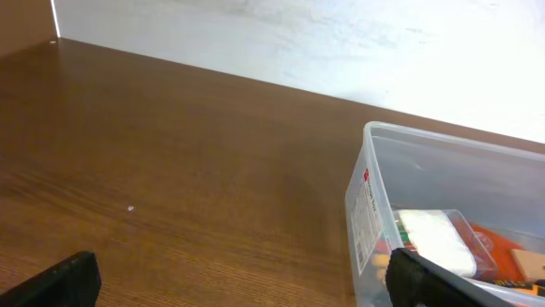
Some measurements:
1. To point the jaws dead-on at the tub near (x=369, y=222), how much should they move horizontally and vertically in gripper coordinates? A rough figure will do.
Go 9 centimetres to the right and 7 centimetres down.
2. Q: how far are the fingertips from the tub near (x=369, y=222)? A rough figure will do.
The gap is 17 centimetres.
